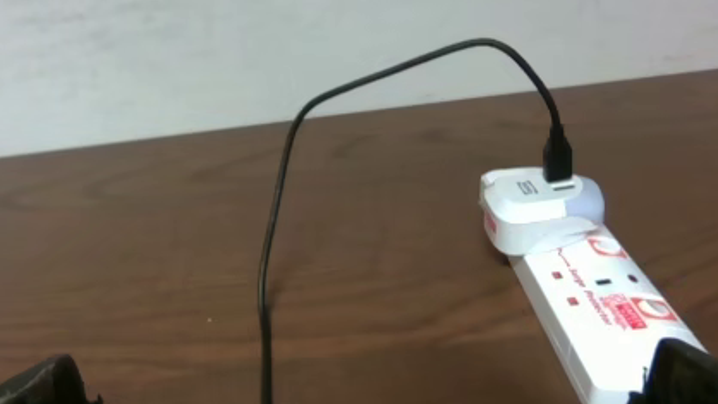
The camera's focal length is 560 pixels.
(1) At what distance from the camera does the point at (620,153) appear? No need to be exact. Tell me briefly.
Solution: The distance between the lens and the point at (620,153) is 20 inches.
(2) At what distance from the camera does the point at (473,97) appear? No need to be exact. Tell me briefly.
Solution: The distance between the lens and the point at (473,97) is 25 inches.
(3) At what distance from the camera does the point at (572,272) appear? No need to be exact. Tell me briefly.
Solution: The distance between the lens and the point at (572,272) is 13 inches.
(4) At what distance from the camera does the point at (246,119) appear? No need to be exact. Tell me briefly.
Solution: The distance between the lens and the point at (246,119) is 25 inches.
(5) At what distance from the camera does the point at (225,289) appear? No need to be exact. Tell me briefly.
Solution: The distance between the lens and the point at (225,289) is 15 inches.
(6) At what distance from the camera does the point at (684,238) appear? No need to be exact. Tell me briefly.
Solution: The distance between the lens and the point at (684,238) is 15 inches.
